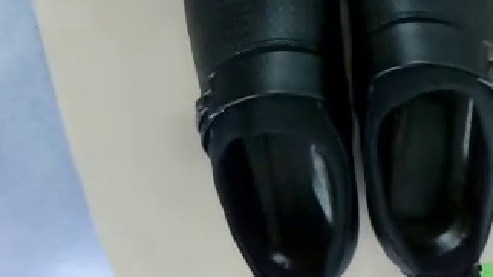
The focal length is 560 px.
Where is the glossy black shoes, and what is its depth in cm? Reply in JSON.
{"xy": [267, 52], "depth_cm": 25.5}
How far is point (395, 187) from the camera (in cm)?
27.0
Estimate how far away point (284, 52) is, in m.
0.253
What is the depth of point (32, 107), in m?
1.395
